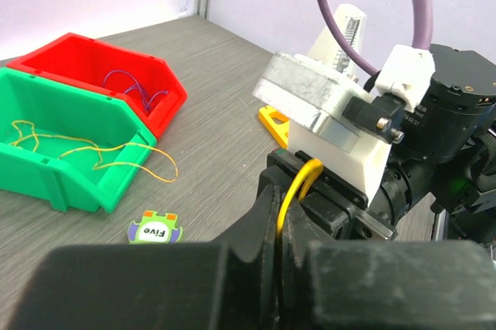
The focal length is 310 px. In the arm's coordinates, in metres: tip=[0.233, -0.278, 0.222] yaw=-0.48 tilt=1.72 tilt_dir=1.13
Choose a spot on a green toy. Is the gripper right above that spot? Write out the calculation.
Green toy: at (155, 230)
Going straight down, the gripper lands at: (279, 198)
Error right in the picture ≈ -0.092 m
Error up in the picture ≈ 0.097 m, ignoring height (the point only appears below the landing spot because of the viewpoint)
Picture right, in the arm's axes = (cos(yaw), sin(yaw)) = (cos(-0.48), sin(-0.48)) = (0.887, -0.462)
Picture up, in the arm's axes = (-sin(yaw), cos(yaw)) = (0.462, 0.887)
Move = error right × picture right + error up × picture up = -0.092 × (0.887, -0.462) + 0.097 × (0.462, 0.887) = (-0.037, 0.129) m
Goal = tip + move = (0.233, -0.278) + (-0.037, 0.129) = (0.196, -0.149) m
Distance to move = √((-0.037)² + 0.129²) = 0.134 m
Lined up (within 0.02 m)? 0.134 ≥ 0.02, so no
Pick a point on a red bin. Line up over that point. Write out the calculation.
Red bin: at (124, 74)
Going straight down, the gripper lands at: (279, 198)
Error right in the picture ≈ -0.213 m
Error up in the picture ≈ 0.342 m
Picture right, in the arm's axes = (cos(yaw), sin(yaw)) = (cos(-0.48), sin(-0.48)) = (0.887, -0.462)
Picture up, in the arm's axes = (-sin(yaw), cos(yaw)) = (0.462, 0.887)
Move = error right × picture right + error up × picture up = -0.213 × (0.887, -0.462) + 0.342 × (0.462, 0.887) = (-0.031, 0.402) m
Goal = tip + move = (0.233, -0.278) + (-0.031, 0.402) = (0.202, 0.124) m
Distance to move = √((-0.031)² + 0.402²) = 0.403 m
Lined up already (within 0.02 m)? 0.403 ≥ 0.02, so no
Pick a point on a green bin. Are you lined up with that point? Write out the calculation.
Green bin: at (70, 112)
Going straight down, the gripper lands at: (279, 198)
Error right in the picture ≈ -0.232 m
Error up in the picture ≈ 0.224 m
Picture right, in the arm's axes = (cos(yaw), sin(yaw)) = (cos(-0.48), sin(-0.48)) = (0.887, -0.462)
Picture up, in the arm's axes = (-sin(yaw), cos(yaw)) = (0.462, 0.887)
Move = error right × picture right + error up × picture up = -0.232 × (0.887, -0.462) + 0.224 × (0.462, 0.887) = (-0.102, 0.306) m
Goal = tip + move = (0.233, -0.278) + (-0.102, 0.306) = (0.131, 0.028) m
Distance to move = √((-0.102)² + 0.306²) = 0.323 m
Lined up (within 0.02 m)? 0.323 ≥ 0.02, so no
